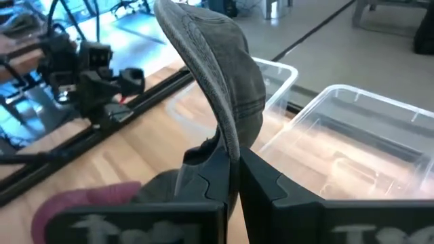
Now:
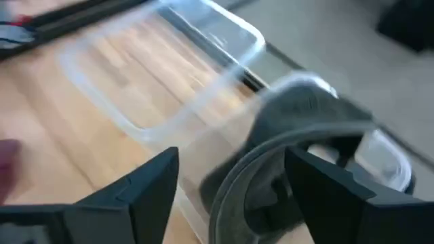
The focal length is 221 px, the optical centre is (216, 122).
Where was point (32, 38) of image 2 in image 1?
[132, 112]
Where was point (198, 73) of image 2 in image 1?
hidden
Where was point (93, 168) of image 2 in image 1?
hidden
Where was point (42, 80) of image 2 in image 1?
[142, 136]
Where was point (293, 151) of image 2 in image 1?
on the gripper
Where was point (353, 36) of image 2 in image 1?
[390, 62]
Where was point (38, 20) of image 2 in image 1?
[135, 101]
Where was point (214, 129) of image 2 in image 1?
[272, 147]
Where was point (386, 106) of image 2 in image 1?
out of view
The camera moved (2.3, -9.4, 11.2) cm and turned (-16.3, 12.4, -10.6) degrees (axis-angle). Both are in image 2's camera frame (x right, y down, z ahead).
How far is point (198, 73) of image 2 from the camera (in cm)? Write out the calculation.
Same point in image 1: hidden, so can't triangulate
Depth ≈ 49.2 cm
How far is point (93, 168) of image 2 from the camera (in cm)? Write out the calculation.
Same point in image 1: hidden, so can't triangulate
Depth ≈ 36.3 cm
